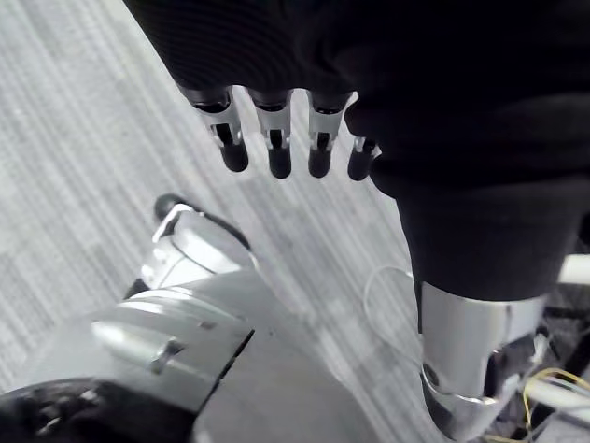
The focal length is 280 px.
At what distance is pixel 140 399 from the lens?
127mm

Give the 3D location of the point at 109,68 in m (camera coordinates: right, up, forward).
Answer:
(-0.361, 0.297, 0.571)

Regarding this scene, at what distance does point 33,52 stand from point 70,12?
0.11 metres

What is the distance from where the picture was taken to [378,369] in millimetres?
694

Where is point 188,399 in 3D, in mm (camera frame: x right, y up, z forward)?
(-51, -85, 135)

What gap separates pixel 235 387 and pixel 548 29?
0.581 ft

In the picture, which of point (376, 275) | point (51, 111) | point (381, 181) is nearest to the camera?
point (381, 181)

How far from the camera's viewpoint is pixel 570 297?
90.5 centimetres

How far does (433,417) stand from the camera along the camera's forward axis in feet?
0.36

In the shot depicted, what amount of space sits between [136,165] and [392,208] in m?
0.60

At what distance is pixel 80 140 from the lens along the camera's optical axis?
21.51 inches

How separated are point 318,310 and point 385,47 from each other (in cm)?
65.9

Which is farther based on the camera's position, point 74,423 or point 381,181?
point 74,423

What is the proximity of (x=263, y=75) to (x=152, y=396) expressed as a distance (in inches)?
5.64

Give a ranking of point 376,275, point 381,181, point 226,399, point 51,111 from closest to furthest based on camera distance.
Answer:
point 381,181 → point 226,399 → point 51,111 → point 376,275

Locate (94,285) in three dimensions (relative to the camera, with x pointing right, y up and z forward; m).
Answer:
(-0.370, -0.119, 0.531)

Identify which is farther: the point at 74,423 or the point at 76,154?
the point at 76,154

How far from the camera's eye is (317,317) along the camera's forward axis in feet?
2.17

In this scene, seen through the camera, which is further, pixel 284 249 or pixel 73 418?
pixel 284 249

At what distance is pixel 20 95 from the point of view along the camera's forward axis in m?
0.52

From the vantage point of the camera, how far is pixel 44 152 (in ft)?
1.73

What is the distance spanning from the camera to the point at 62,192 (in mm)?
530

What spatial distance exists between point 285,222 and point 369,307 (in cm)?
30.2
